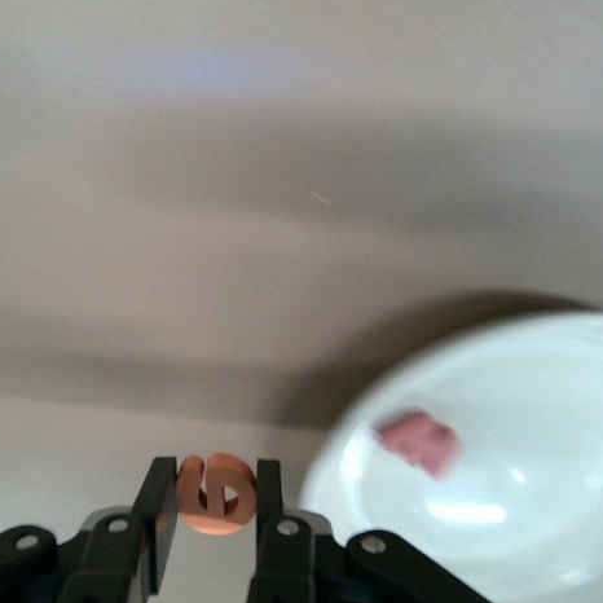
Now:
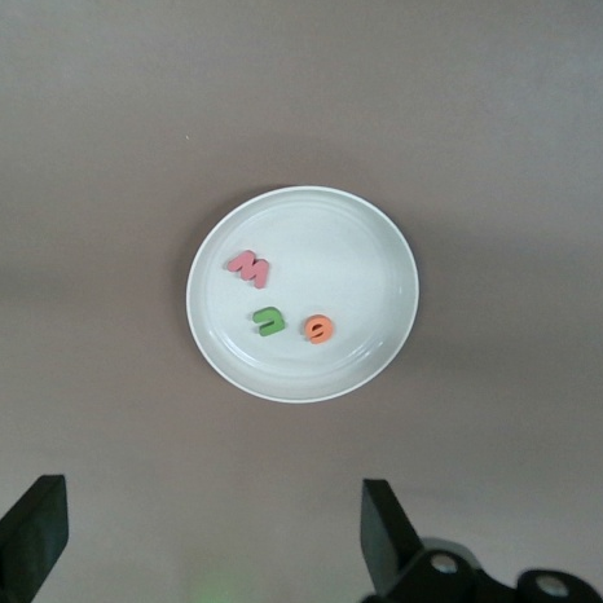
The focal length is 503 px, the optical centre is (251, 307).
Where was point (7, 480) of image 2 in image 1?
out of view
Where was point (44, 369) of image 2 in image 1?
hidden
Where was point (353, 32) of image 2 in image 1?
out of view
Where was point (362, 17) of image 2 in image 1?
out of view
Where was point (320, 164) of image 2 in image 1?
[592, 253]
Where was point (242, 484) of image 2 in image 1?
out of view
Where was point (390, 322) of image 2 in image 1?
out of view
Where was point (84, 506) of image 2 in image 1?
out of view
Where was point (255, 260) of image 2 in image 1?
[433, 428]
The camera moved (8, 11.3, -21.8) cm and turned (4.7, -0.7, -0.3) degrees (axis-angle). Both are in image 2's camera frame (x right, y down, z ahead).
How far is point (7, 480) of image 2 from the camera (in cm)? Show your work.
In image 1: out of view, so can't triangulate
Depth ≈ 53.5 cm
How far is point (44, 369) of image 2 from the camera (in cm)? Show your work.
In image 1: hidden, so can't triangulate
Depth ≈ 48.4 cm
